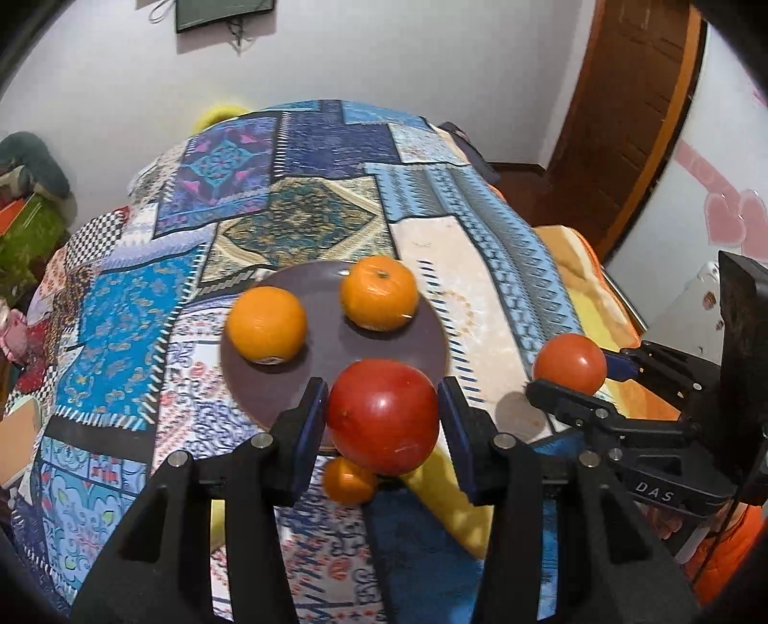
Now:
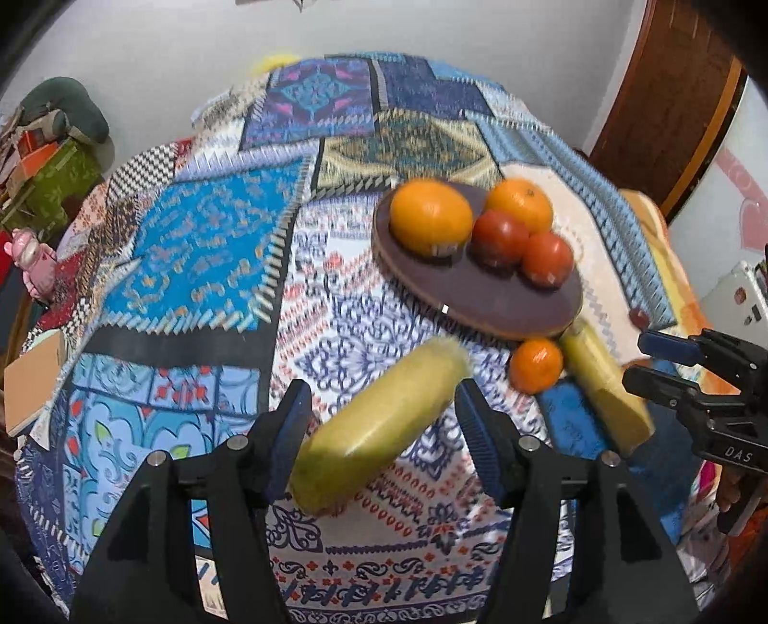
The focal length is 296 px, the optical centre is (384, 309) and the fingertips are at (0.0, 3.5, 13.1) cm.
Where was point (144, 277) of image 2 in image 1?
[78, 374]
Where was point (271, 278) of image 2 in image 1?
[154, 386]
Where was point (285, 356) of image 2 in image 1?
[161, 453]
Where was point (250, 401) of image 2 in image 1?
[141, 486]
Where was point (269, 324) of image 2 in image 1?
[152, 426]
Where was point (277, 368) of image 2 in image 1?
[156, 463]
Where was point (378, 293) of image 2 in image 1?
[227, 402]
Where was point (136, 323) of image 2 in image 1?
[75, 415]
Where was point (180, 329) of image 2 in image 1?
[101, 423]
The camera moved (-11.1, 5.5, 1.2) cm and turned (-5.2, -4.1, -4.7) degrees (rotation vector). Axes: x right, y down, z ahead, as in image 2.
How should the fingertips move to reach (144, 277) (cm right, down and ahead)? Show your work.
Match in image 1: (78, 374)
Lens distortion: too large to triangulate
Depth by eye ≈ 19.7 cm
Right of the camera ≈ -21.3 cm
Down from the camera ≈ -2.9 cm
Offset = (right, down, depth) - fingertips = (-21.3, -2.9, 19.7) - (0.0, 3.5, 13.1) = (-21.3, -6.4, 6.6) cm
Between the fingers? no
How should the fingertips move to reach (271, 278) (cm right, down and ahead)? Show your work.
Match in image 1: (154, 386)
Lens distortion: too large to triangulate
Depth by eye ≈ 20.4 cm
Right of the camera ≈ -8.2 cm
Down from the camera ≈ -2.3 cm
Offset = (right, down, depth) - fingertips = (-8.2, -2.3, 20.4) - (0.0, 3.5, 13.1) = (-8.2, -5.8, 7.3) cm
Between the fingers? no
